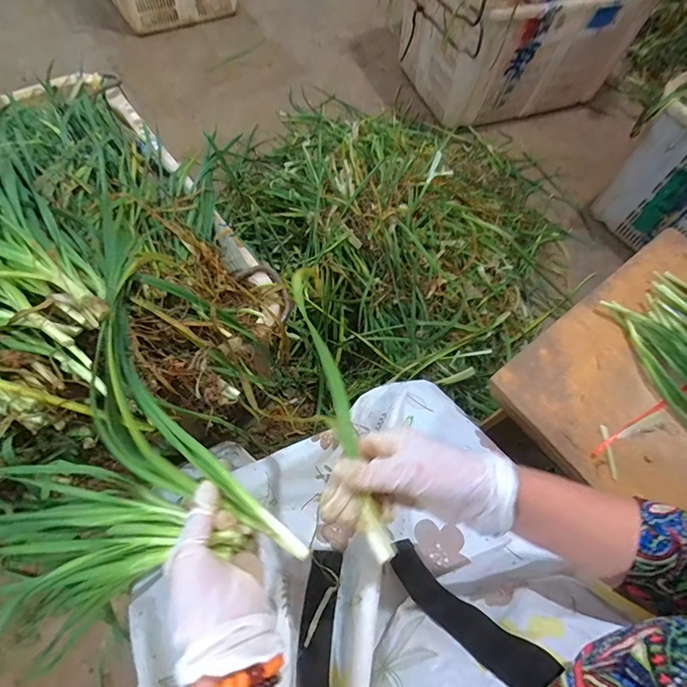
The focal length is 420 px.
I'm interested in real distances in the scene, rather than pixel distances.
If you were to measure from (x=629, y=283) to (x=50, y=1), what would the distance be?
2.071 meters

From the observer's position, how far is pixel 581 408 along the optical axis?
494mm

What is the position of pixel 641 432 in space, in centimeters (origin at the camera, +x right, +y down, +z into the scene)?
(34.5, 10.3, 48.5)

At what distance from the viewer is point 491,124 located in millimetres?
1275

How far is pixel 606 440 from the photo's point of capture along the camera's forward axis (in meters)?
0.478

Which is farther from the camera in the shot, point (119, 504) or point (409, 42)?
point (409, 42)

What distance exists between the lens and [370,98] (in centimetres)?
138.9

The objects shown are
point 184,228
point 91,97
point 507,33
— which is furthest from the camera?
point 507,33

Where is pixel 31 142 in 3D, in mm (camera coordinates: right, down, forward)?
(-464, -299, 624)

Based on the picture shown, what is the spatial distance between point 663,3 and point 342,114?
876 millimetres

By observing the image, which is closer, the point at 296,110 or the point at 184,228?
the point at 184,228

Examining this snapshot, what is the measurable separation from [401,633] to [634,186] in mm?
1114

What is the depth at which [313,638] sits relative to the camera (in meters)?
0.388

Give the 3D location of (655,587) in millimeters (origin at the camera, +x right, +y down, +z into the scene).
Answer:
(217, 169, 292)

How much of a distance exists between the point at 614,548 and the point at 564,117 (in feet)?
4.548

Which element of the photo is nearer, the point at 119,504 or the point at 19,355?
the point at 119,504

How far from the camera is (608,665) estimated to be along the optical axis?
0.682 ft

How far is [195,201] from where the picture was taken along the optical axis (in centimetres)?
66.7

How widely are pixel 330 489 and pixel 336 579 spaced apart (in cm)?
17.9

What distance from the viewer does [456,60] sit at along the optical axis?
1.104 meters

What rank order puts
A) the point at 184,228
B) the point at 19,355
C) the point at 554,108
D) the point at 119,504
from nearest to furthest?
1. the point at 119,504
2. the point at 19,355
3. the point at 184,228
4. the point at 554,108

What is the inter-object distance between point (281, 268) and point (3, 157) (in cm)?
49.1

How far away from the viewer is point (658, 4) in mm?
1081
